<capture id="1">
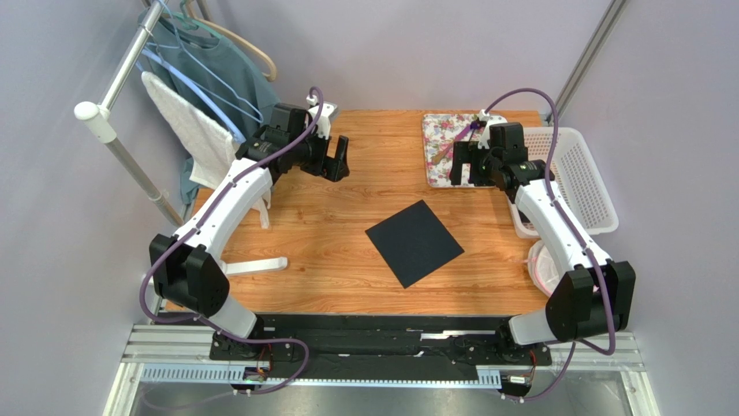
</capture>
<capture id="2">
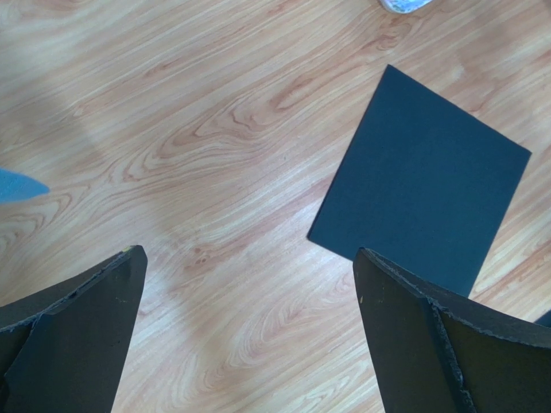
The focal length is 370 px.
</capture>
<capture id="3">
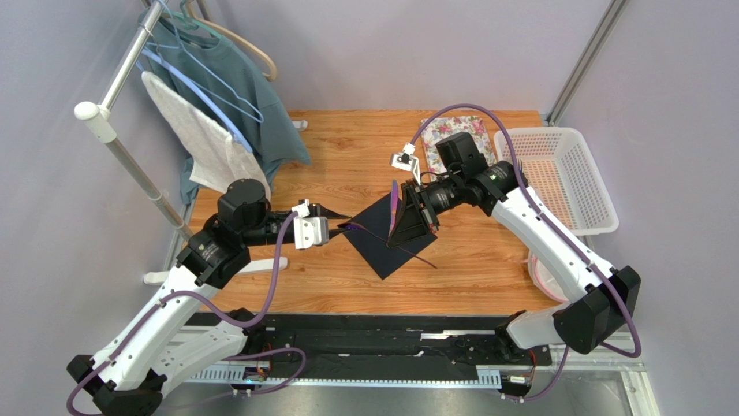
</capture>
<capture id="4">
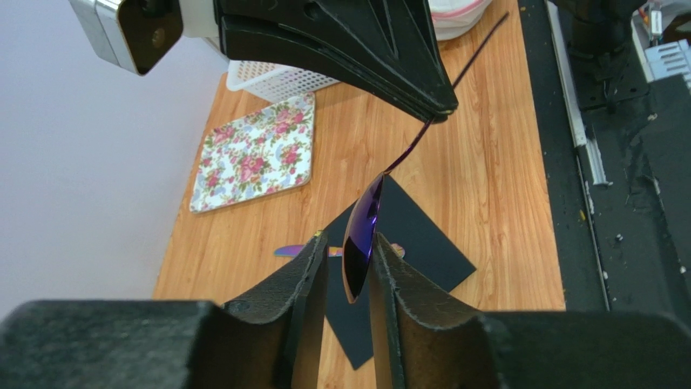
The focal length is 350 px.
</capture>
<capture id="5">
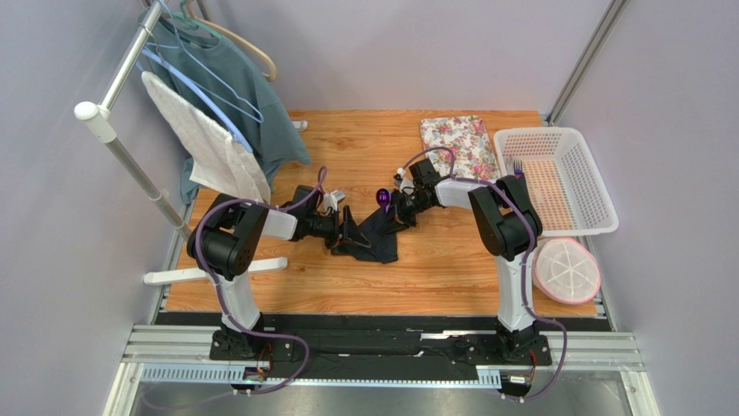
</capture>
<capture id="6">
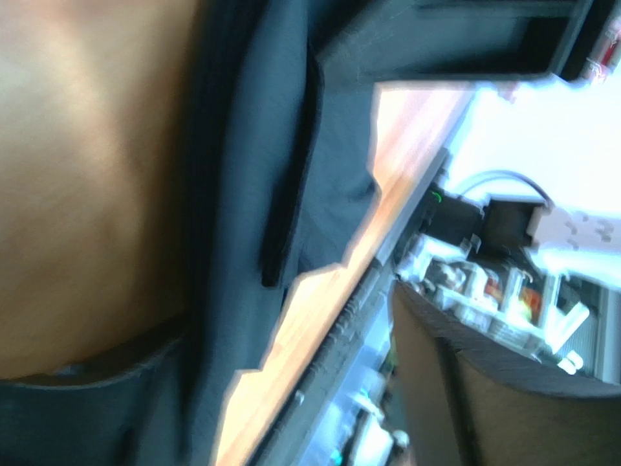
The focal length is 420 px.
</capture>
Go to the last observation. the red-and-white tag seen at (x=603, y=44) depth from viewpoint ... 127 mm
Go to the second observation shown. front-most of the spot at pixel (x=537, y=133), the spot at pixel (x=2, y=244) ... the spot at pixel (x=2, y=244)
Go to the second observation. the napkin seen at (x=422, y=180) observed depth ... 407 mm
